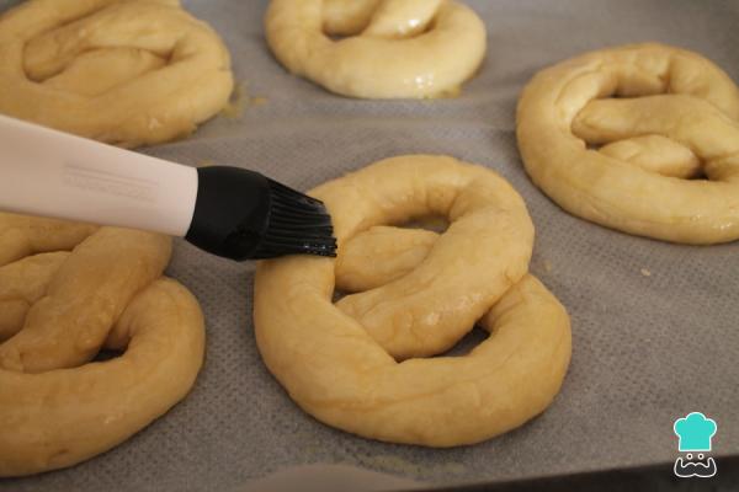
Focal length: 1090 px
Ignore everything else; how wide is the shiny dough near <416, 310>? Tell me briefly. Answer: To grasp the shiny dough near <416, 310>, the gripper must open about 11.6 centimeters.
How much is the width of the black silicone brush head near <256, 218>? Tell me briefly. Answer: For the black silicone brush head near <256, 218>, the width is 3.0 centimeters.
Grasp planning: width of the brush bristles near <296, 225>? Tell me briefly. Answer: The real-world width of the brush bristles near <296, 225> is close to 3.1 centimeters.
